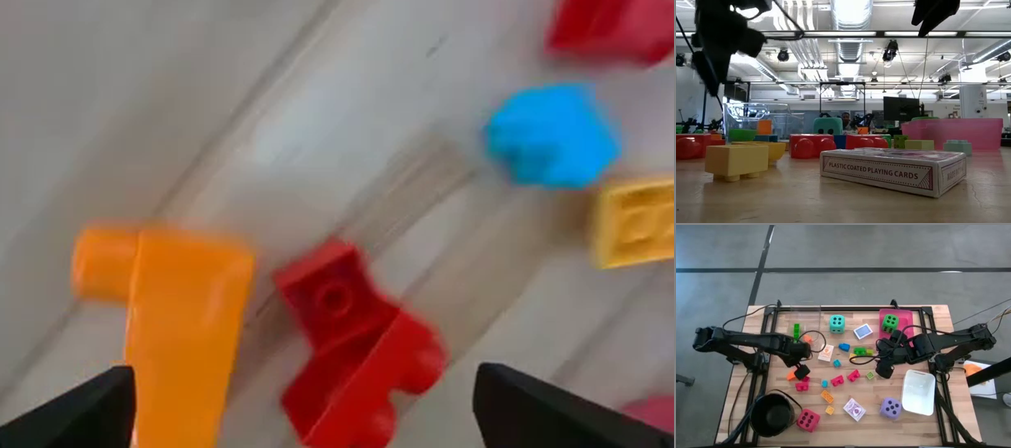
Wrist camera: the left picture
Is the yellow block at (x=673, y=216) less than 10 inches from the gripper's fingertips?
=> yes
